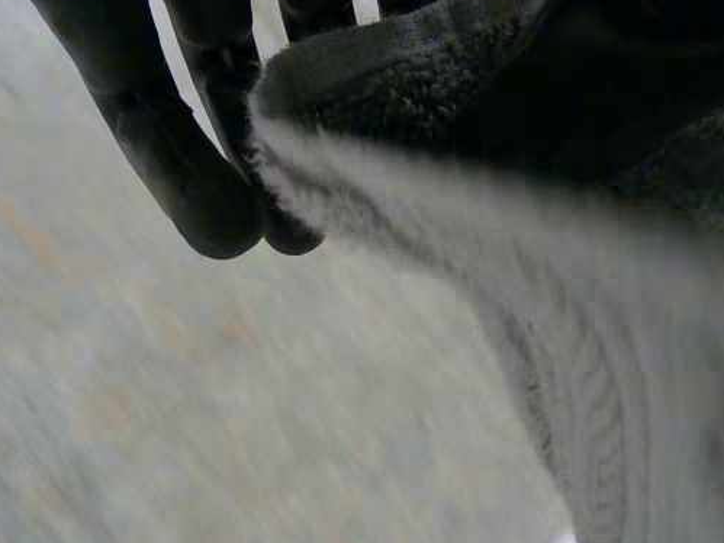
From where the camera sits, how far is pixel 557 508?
606 millimetres

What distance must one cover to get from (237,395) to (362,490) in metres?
0.160

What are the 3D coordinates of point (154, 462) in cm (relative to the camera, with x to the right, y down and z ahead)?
(-20.2, 18.6, 56.7)

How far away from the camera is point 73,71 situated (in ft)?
2.022

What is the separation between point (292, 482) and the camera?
57.9cm

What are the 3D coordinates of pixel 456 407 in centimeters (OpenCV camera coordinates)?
(10.1, 14.5, 60.9)

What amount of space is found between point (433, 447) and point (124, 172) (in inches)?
17.15

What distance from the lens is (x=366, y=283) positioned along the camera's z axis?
61.7 centimetres

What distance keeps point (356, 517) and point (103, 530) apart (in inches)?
9.49

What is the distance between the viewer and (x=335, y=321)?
0.607 m

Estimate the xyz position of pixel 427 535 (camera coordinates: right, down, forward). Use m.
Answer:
(0.068, 0.271, 0.587)

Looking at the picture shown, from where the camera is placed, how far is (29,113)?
1.983 ft

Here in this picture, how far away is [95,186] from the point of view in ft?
1.968

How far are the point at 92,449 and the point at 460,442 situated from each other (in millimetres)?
368

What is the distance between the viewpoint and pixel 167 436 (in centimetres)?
57.1

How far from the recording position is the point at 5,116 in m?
0.601

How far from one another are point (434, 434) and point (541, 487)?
0.132 metres

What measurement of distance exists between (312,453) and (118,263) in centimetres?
27.7
